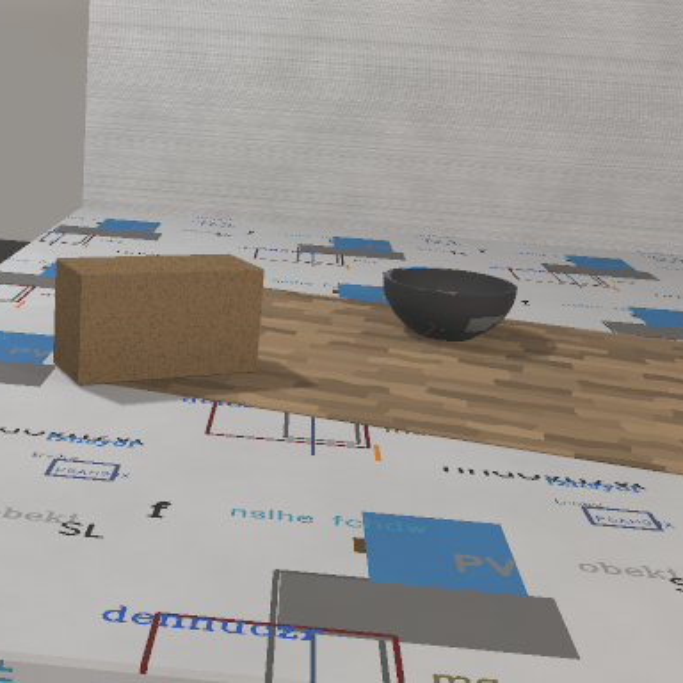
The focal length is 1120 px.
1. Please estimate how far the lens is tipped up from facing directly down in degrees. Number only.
75
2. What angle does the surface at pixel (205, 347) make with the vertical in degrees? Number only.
0
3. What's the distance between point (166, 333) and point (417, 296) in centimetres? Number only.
19.4
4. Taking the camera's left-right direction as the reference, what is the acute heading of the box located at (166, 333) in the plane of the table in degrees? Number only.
32
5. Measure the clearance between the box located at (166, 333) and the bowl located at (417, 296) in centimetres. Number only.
12.8
